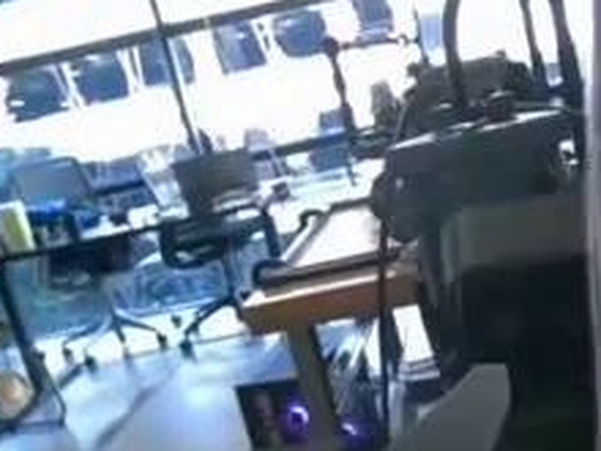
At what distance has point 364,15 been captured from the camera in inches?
183.98

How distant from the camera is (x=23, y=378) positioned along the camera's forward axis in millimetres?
4802

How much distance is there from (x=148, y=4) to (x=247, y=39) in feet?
1.778

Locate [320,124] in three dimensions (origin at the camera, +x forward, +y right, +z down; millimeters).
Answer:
(4786, 128, -533)

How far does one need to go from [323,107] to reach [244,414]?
7.799ft

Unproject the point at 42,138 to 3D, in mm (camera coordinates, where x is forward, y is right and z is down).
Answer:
(5052, -1313, -454)

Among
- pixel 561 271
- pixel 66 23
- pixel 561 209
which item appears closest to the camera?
pixel 561 271

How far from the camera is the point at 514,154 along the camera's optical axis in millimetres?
289

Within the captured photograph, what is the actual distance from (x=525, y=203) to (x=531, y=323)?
46 mm

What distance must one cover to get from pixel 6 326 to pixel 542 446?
4.971 meters

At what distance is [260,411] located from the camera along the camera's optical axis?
8.809 ft

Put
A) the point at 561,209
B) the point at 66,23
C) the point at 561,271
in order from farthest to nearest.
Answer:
the point at 66,23
the point at 561,209
the point at 561,271

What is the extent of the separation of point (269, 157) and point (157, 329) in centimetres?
111.1

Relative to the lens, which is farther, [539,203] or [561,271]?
[539,203]

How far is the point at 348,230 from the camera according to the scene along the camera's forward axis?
241.1cm

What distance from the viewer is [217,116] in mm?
4875

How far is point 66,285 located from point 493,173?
4.939 meters

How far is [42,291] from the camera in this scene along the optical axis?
5.071 meters

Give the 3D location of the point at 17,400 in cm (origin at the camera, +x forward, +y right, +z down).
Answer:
(473.6, -136.1, 87.3)

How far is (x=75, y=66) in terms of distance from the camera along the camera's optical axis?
4.993 m

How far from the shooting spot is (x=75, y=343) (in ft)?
16.675
